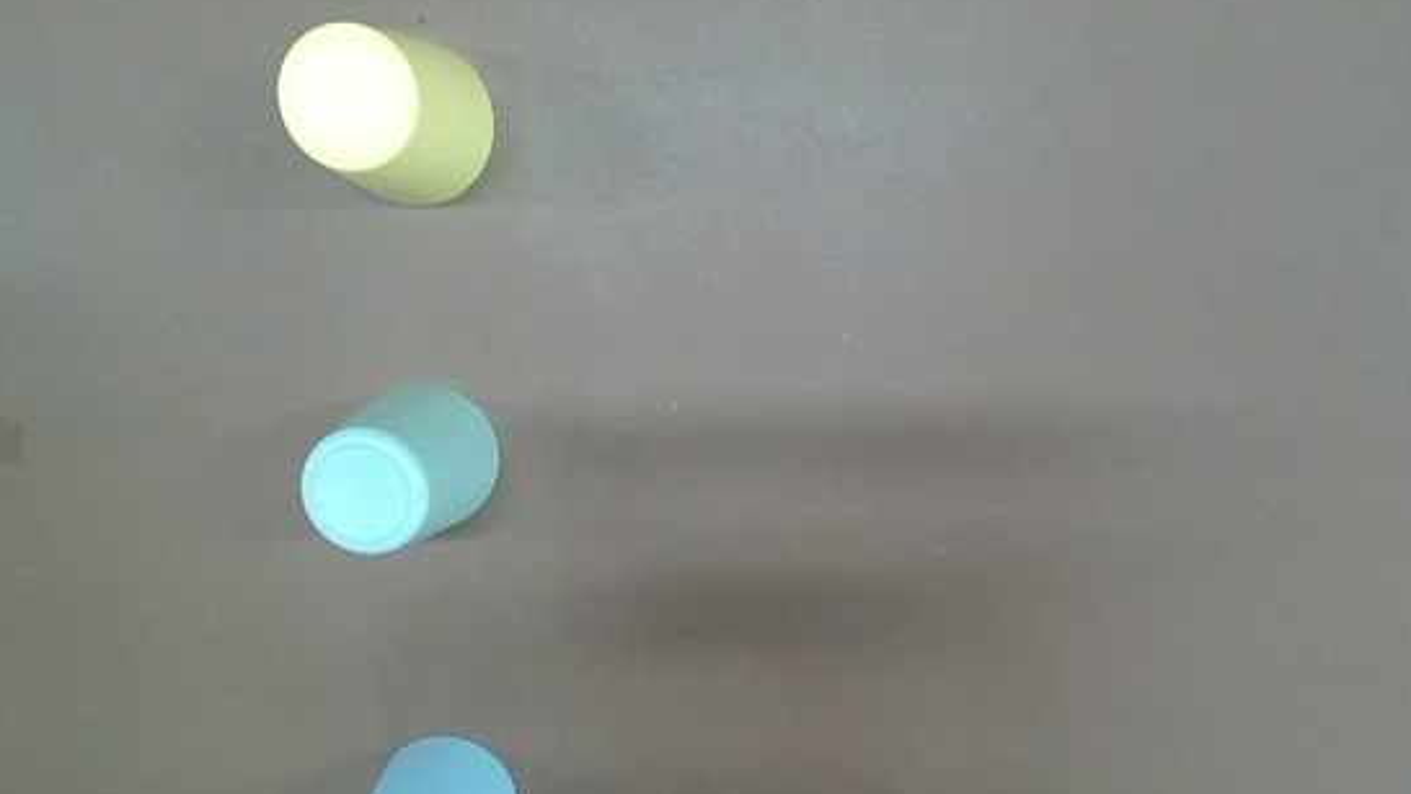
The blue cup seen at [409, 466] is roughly 6.4 centimetres across.
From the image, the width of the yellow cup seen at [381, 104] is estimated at 6.4 centimetres.
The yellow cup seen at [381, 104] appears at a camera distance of 38.7 centimetres.
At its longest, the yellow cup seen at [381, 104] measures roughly 10.0 centimetres.
